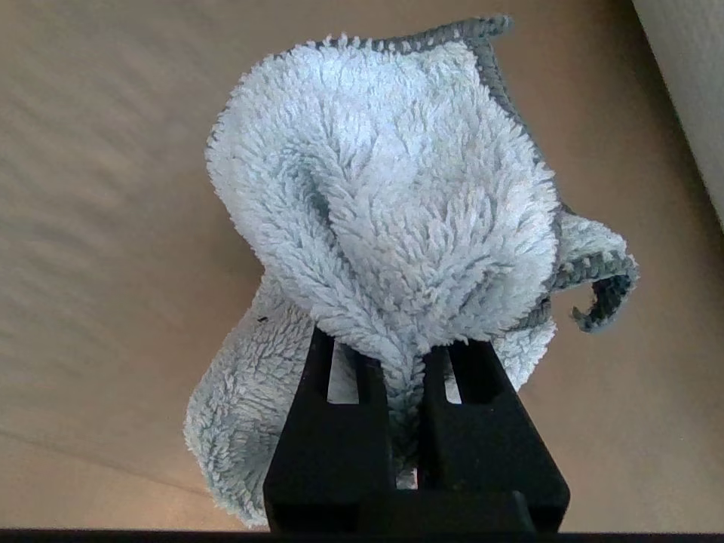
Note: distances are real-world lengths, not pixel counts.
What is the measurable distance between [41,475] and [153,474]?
0.139 feet

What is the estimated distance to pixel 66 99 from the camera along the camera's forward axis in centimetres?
18.6

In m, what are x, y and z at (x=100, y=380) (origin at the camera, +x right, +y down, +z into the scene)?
(-0.106, 0.044, 0.195)

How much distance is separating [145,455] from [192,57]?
0.167 metres

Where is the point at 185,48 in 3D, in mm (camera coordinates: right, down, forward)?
(-73, -92, 201)

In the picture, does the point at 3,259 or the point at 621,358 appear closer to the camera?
the point at 3,259

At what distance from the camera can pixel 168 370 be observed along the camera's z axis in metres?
0.203

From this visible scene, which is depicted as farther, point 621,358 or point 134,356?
point 621,358

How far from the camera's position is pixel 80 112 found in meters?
0.188

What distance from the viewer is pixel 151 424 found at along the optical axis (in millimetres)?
202

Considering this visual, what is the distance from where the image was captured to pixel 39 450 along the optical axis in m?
0.189

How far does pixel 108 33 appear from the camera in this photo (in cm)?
19.1

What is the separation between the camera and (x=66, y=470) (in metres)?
0.193

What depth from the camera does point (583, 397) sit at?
26.7 centimetres

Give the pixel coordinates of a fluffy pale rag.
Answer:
(392, 211)

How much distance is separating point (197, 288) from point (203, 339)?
22 mm

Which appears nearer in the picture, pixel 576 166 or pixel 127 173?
pixel 127 173

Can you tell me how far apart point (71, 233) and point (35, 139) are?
1.48 inches
